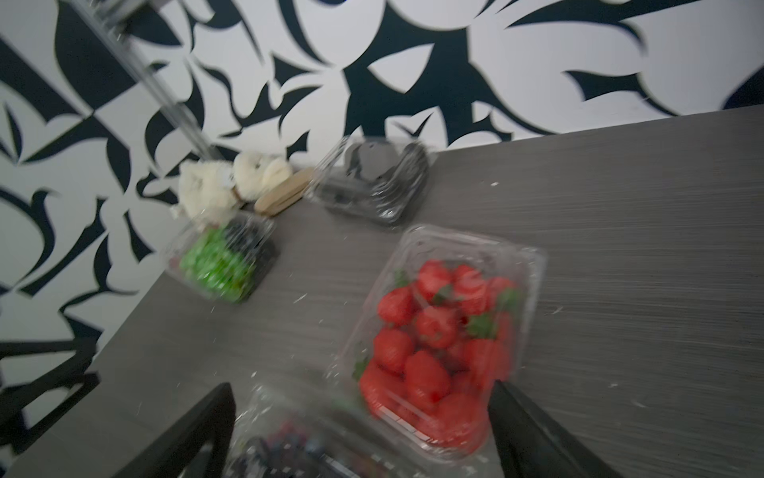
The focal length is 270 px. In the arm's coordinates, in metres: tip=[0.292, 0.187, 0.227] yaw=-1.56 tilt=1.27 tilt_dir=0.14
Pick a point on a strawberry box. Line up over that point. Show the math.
Strawberry box: at (439, 334)
Where the gripper would land: (459, 472)
Offset right in the picture ≈ 0.010 m (measured parallel to the ground, though from here the point appears left of the landing spot)
Offset up in the picture ≈ 0.089 m
Picture right, in the arm's axes = (cos(yaw), sin(yaw)) = (cos(-1.56), sin(-1.56)) = (0.011, -1.000)
Picture up, in the arm's axes = (-sin(yaw), cos(yaw)) = (1.000, 0.011)
Move = offset right × picture right + offset up × picture up = 0.010 × (0.011, -1.000) + 0.089 × (1.000, 0.011) = (0.089, -0.009) m
Target = tip + move = (0.292, 0.187) + (0.089, -0.009) = (0.381, 0.178) m
Distance to move = √(0.089² + (-0.009)²) = 0.089 m
Lined up to begin with (within 0.02 m)? 0.089 ≥ 0.02, so no
